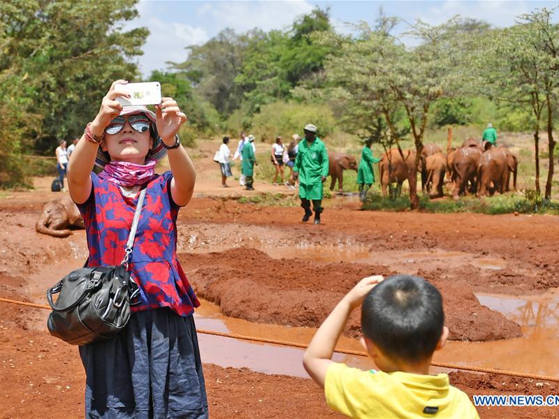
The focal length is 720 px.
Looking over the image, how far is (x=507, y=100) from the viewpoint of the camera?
50.7ft

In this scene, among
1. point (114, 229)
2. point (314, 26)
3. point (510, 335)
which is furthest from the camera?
point (314, 26)

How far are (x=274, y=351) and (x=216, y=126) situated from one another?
3382cm

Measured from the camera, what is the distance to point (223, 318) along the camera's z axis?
8.06m

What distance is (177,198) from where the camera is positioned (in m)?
2.96

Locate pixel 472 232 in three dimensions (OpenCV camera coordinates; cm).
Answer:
(333, 39, 1247)

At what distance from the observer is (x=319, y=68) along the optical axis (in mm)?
43791

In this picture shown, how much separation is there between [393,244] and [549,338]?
4.53 metres

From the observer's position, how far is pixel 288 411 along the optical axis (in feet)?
15.3

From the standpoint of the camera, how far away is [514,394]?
530cm

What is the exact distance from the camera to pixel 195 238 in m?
12.1

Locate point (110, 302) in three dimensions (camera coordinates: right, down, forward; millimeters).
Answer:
(-619, 342, 2620)

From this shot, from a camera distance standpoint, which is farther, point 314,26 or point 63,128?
point 314,26

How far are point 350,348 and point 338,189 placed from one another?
14374 millimetres

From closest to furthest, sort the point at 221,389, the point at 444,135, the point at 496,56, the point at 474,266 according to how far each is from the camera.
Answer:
the point at 221,389, the point at 474,266, the point at 496,56, the point at 444,135

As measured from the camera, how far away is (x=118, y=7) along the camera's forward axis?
24.2 m

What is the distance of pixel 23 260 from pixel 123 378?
321 inches

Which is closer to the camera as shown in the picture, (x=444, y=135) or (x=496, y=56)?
(x=496, y=56)

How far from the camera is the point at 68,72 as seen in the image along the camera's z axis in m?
23.9

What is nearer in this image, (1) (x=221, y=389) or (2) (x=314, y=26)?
(1) (x=221, y=389)

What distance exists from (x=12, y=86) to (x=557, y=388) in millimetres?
17247

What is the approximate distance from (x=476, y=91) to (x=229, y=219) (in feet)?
19.7

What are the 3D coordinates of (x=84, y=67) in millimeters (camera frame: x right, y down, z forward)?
(-6582, -4793, 24078)
